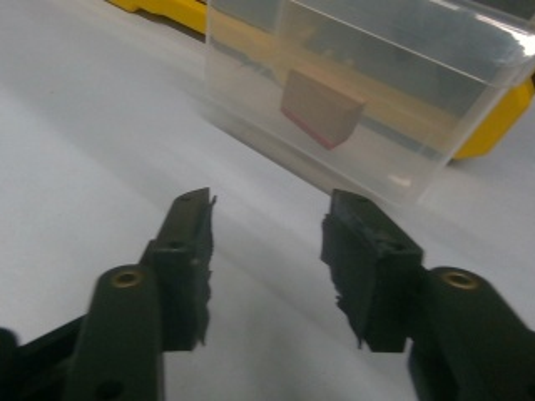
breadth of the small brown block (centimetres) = 3.4
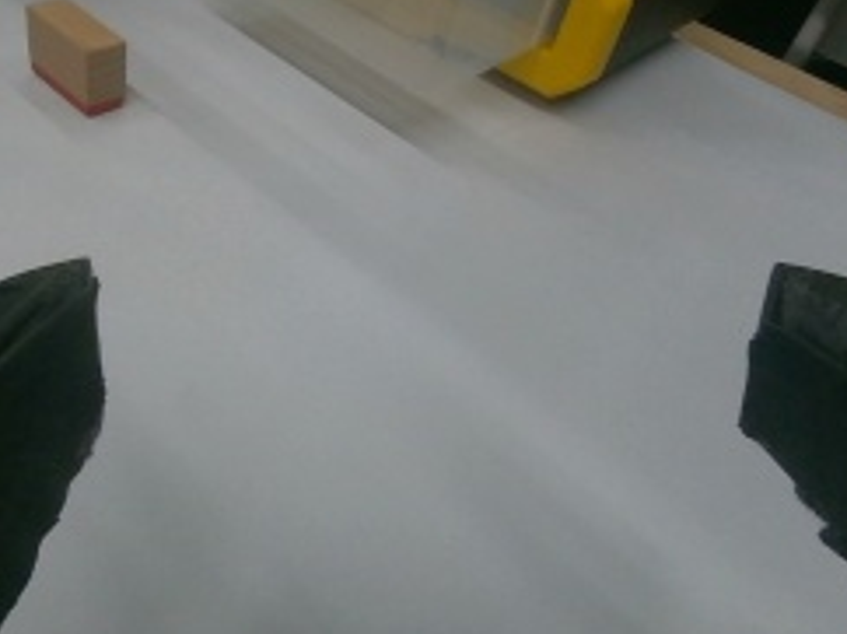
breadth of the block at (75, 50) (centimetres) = 3.9
